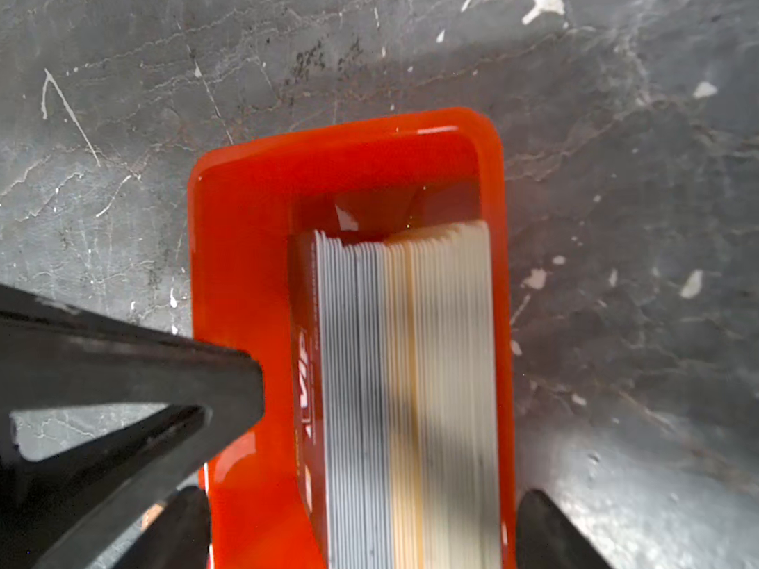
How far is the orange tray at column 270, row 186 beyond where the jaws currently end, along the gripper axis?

86 mm

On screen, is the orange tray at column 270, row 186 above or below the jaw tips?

Above

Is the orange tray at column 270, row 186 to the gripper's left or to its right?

Left

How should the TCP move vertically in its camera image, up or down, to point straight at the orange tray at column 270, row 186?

Up

